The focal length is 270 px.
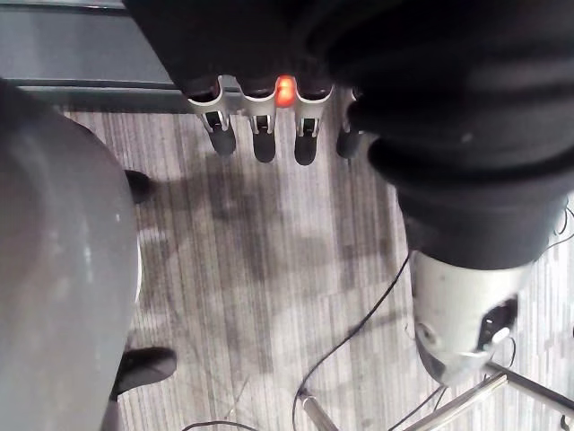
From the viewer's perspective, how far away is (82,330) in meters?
0.161

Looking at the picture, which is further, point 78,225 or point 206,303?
point 206,303

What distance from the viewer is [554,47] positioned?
0.042 metres

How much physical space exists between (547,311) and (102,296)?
1.303 metres

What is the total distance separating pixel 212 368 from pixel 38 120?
0.548 metres

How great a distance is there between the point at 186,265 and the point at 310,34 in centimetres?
53.0

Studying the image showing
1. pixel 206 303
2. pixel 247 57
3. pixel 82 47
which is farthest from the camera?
pixel 206 303

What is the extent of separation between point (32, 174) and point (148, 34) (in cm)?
11.1

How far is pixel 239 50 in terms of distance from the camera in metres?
0.079

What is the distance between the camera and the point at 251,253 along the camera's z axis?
57.4 centimetres

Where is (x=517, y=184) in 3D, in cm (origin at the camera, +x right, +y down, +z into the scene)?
(4.6, -0.8, 5.7)

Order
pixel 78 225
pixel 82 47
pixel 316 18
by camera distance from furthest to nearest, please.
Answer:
pixel 82 47
pixel 78 225
pixel 316 18

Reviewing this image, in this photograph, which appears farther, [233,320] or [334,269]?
[334,269]

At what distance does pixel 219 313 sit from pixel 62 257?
445 millimetres

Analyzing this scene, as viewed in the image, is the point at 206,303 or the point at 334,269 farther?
the point at 334,269

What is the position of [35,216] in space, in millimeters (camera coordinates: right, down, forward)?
(-128, -3, 135)

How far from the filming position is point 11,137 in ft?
0.418

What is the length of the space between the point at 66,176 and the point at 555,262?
4.314 feet

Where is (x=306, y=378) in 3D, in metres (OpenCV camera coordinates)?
(0.027, 0.363, 0.641)

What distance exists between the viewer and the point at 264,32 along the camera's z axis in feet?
0.236

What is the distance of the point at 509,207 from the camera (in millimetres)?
61

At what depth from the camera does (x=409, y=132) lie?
60mm

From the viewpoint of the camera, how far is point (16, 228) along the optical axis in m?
0.124
